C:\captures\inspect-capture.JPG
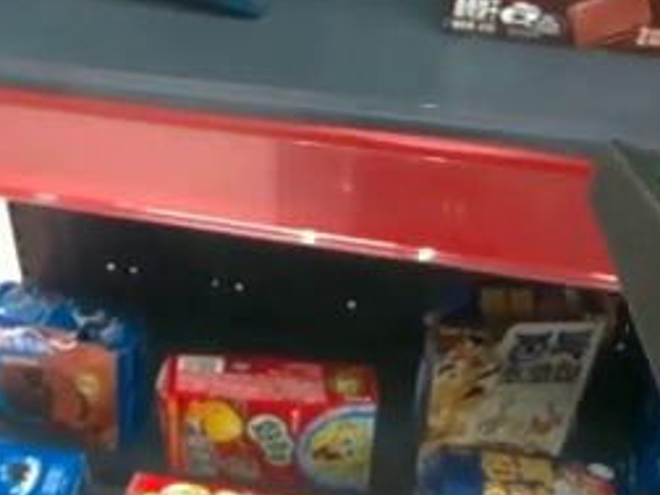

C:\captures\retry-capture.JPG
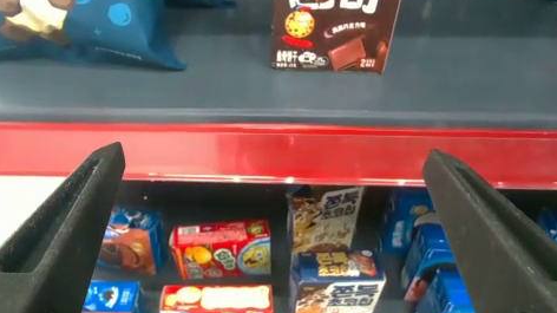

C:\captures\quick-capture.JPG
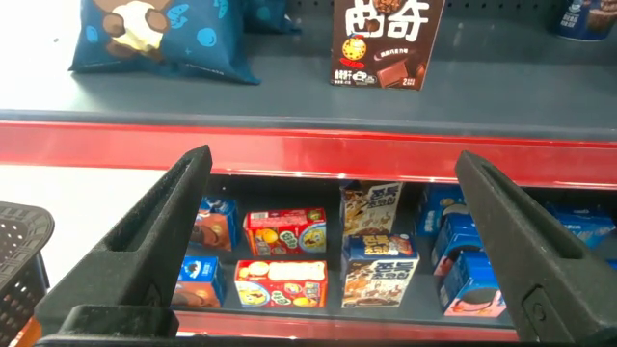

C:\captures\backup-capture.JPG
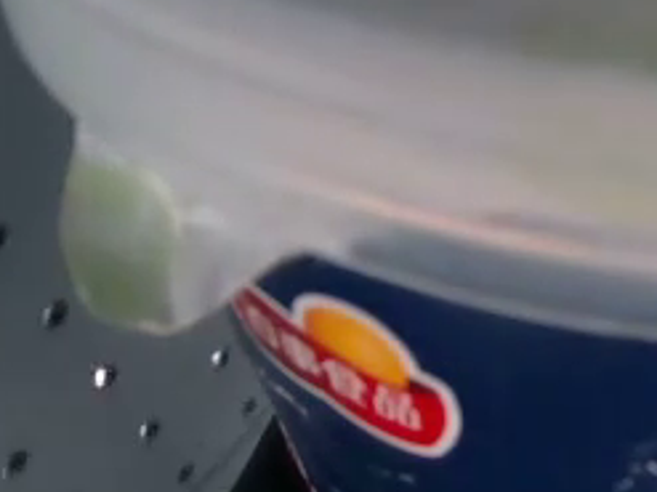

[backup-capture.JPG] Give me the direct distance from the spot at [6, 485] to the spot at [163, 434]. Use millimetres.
42 mm.
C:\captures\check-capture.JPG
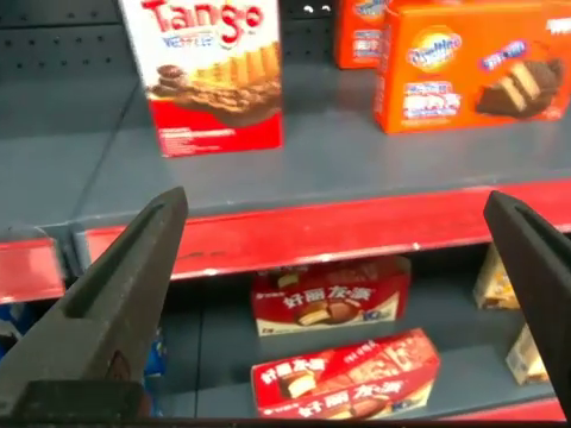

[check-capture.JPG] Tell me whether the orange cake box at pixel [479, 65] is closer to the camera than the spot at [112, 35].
Yep.
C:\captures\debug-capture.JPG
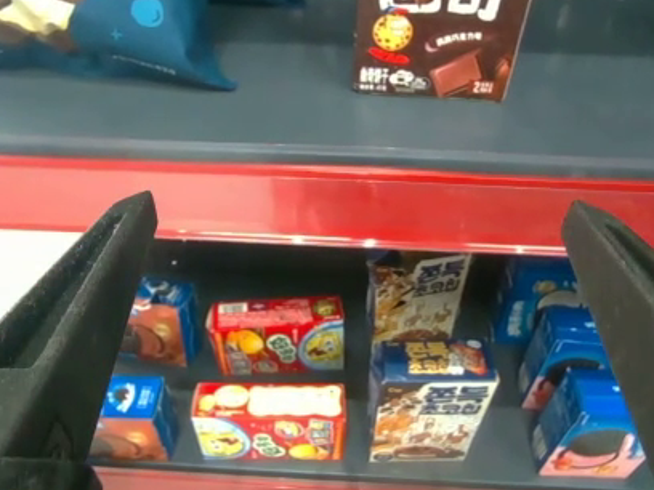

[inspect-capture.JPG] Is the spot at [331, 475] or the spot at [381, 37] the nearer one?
The spot at [381, 37].
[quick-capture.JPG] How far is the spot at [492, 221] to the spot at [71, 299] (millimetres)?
113 mm.
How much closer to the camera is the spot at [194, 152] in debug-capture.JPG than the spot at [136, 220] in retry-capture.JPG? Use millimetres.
329 mm.
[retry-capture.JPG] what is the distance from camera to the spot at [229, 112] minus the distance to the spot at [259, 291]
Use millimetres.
-257 mm.
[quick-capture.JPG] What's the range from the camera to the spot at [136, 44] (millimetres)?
295 mm.
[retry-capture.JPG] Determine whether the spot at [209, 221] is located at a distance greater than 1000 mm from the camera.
Nope.
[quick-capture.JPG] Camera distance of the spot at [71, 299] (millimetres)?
64 mm.
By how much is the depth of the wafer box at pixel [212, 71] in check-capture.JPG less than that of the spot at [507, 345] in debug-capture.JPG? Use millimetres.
404 mm.
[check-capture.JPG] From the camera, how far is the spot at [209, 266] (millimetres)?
271 mm.
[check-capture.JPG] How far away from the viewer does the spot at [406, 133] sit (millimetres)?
334 mm.
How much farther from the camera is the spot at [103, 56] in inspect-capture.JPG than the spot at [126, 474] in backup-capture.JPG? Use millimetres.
83 mm.
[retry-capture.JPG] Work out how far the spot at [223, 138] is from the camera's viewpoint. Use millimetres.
274 mm.
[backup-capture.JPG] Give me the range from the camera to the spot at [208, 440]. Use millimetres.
255 mm.
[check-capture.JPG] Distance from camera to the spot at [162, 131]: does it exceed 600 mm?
Nope.
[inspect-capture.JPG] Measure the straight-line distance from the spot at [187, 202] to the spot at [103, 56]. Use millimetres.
67 mm.
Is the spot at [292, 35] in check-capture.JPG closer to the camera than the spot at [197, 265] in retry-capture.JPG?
Yep.
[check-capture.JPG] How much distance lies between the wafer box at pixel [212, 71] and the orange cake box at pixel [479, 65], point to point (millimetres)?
212 mm.
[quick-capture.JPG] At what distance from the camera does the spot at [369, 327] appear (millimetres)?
552 mm.
